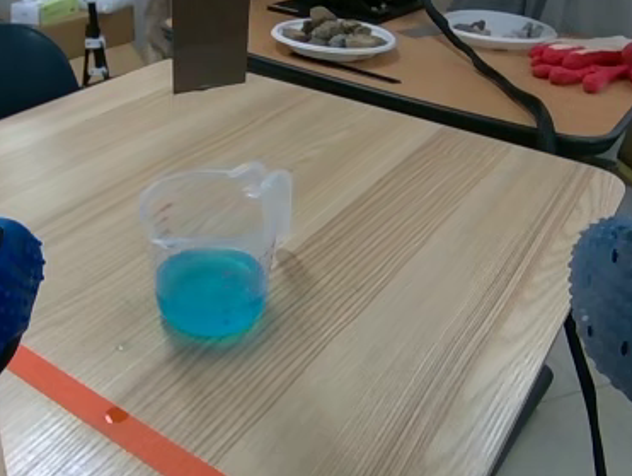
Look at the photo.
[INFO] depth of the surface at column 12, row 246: 0.099 metres
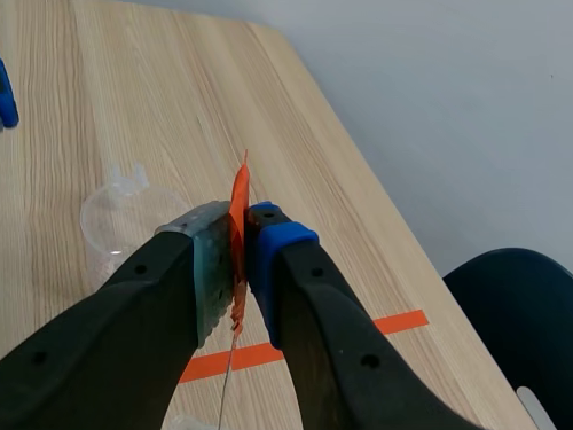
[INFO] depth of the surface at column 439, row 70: 0.890 metres
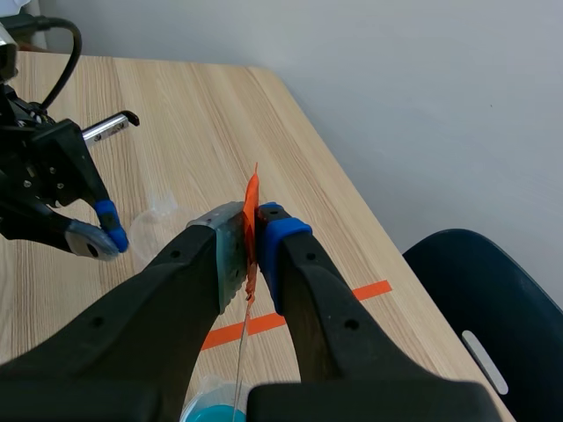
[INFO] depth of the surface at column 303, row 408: 0.041 metres
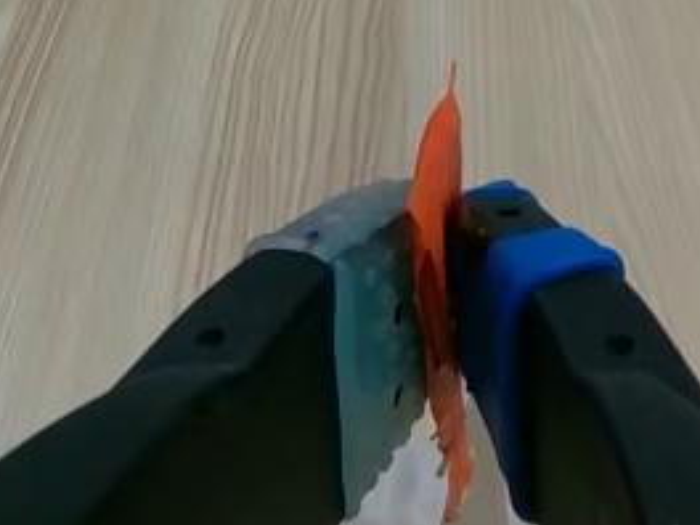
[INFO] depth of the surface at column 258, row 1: 0.476 metres
